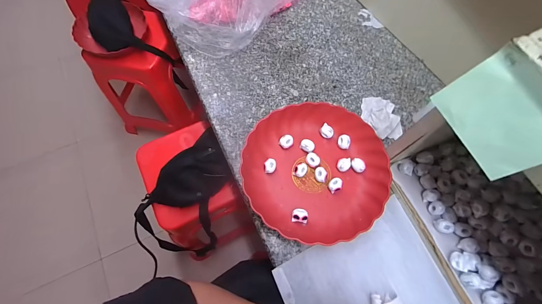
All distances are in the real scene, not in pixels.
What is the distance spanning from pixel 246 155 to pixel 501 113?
32.1cm

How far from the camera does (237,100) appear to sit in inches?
20.15

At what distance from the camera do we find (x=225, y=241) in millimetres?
1067

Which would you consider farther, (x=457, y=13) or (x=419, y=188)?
(x=457, y=13)

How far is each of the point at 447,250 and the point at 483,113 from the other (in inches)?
10.71

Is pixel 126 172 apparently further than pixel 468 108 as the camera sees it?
Yes

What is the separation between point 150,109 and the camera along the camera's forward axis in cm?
149.5

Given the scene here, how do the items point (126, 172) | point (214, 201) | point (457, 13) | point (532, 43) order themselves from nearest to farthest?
point (532, 43)
point (457, 13)
point (214, 201)
point (126, 172)

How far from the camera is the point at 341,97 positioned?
523 mm

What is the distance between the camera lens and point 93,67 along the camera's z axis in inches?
36.82

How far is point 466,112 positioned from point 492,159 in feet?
0.166

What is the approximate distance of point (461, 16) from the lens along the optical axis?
1.610 ft

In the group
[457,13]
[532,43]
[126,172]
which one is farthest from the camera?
[126,172]

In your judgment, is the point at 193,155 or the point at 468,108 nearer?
the point at 468,108

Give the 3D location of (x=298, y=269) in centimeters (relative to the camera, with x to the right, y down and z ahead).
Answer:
(4.4, 19.0, 39.4)

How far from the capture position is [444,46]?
528 millimetres

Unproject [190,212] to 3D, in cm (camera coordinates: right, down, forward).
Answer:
(-23.4, 17.4, 70.8)

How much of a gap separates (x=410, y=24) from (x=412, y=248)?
0.502 meters

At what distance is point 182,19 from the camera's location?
1.807 feet

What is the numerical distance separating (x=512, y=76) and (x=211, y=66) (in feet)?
1.624

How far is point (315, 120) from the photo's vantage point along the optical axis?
0.469 m

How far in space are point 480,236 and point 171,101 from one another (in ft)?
3.495

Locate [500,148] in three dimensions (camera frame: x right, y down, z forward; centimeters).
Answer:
(20.9, -0.4, 22.4)
